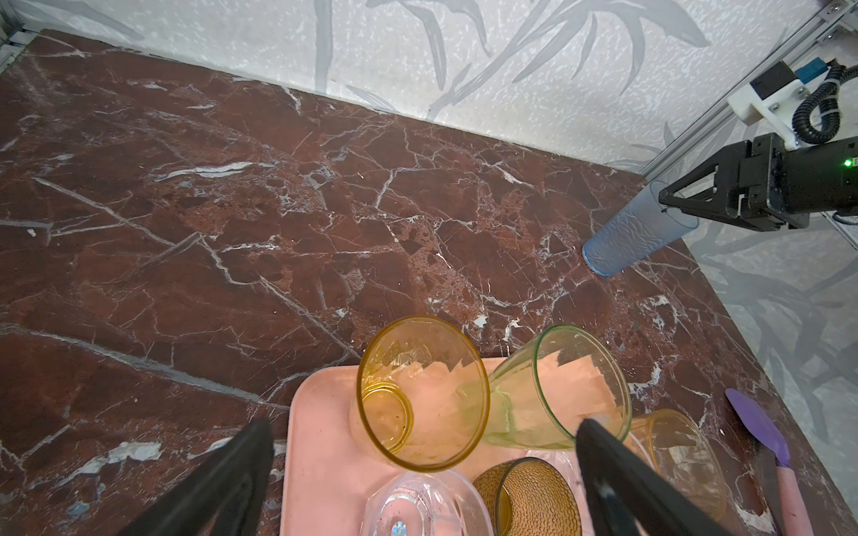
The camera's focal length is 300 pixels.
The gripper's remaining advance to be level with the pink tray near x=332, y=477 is 9.5cm.
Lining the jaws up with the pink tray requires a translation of 8.0cm to the left and 17.8cm down.
